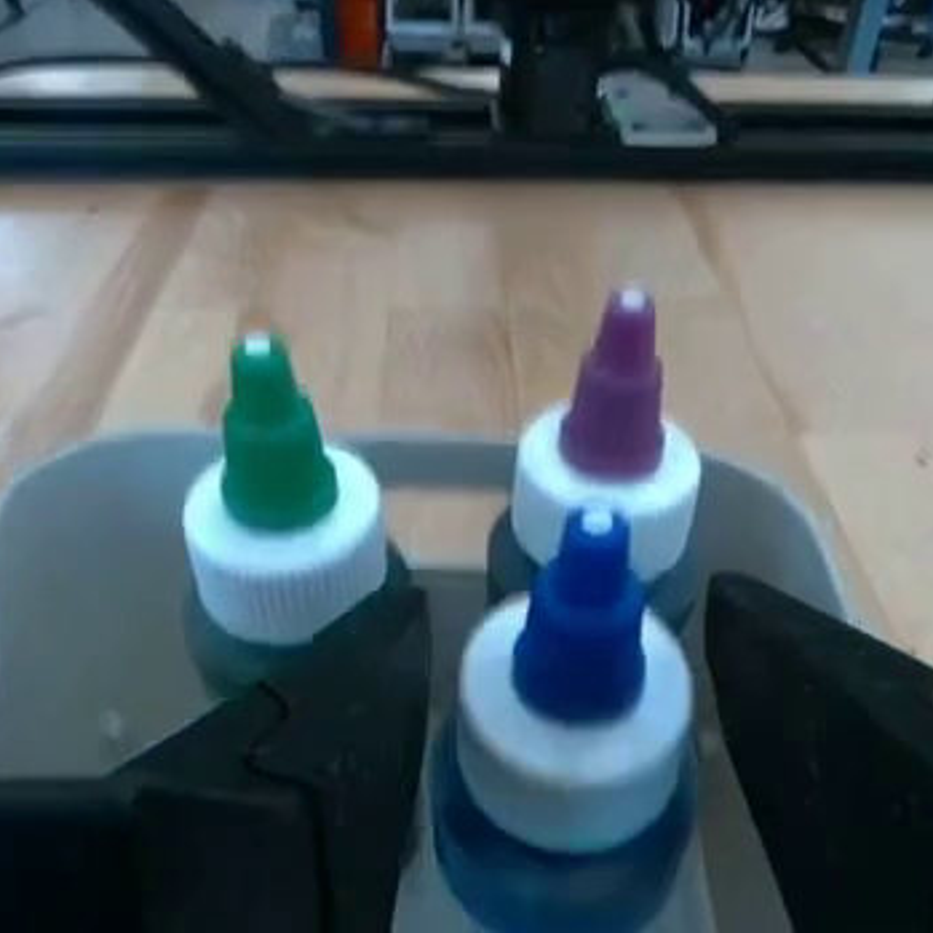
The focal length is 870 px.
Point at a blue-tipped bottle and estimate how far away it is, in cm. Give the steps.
Position in the image: (565, 789)
Edge pixels: (450, 720), (691, 720)
Size in the image = 691 − 450 = 241 px
Real size ≈ 2.6 cm
Distance = focal length × real size / size in the image = 870 × 2.6 / 241 = 9.4 cm
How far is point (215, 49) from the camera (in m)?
0.407
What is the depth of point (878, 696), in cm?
7.1
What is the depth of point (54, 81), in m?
0.505
